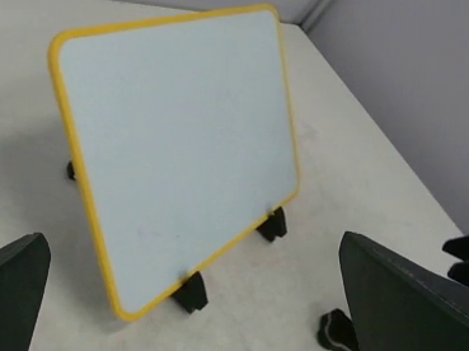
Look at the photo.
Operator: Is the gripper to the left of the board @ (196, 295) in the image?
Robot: yep
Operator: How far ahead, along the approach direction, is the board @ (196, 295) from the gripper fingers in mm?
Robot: approx. 109 millimetres
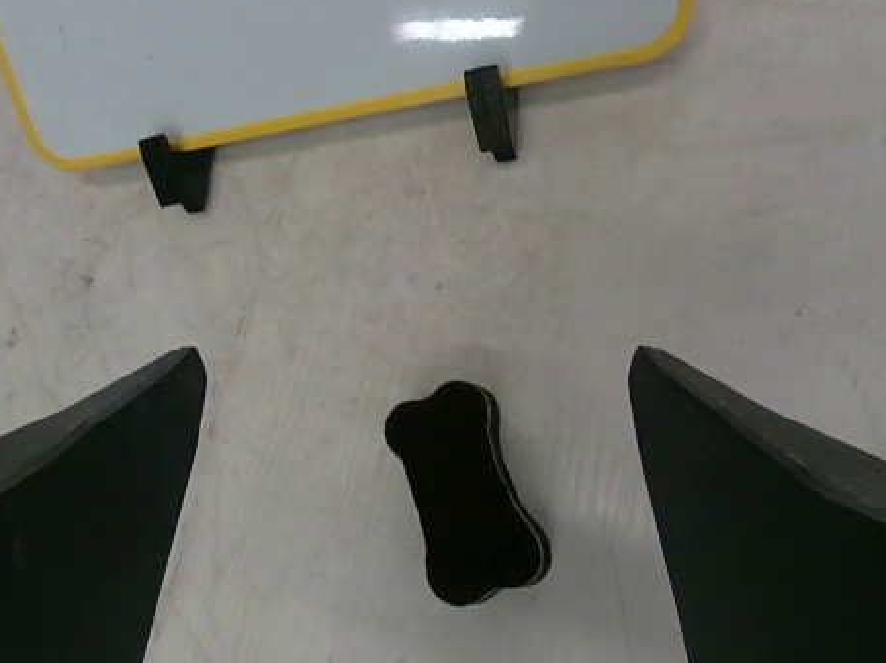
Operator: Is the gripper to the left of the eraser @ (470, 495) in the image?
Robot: yep
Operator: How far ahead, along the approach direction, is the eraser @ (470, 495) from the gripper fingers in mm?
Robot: approx. 27 millimetres
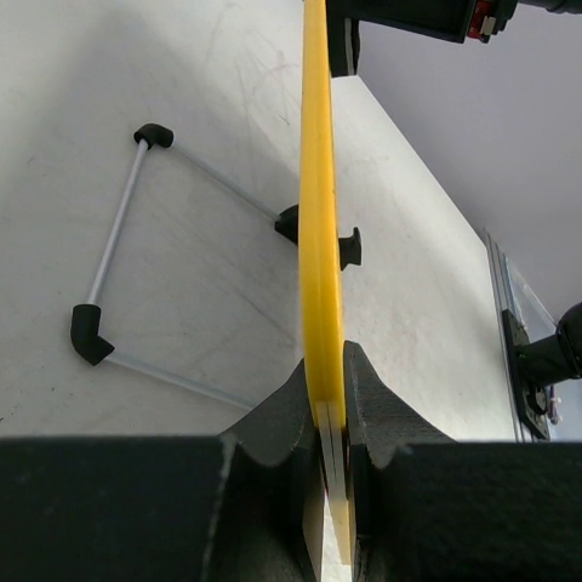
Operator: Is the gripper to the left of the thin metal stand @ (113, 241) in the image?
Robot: nope
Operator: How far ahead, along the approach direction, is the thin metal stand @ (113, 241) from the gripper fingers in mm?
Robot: approx. 81 millimetres
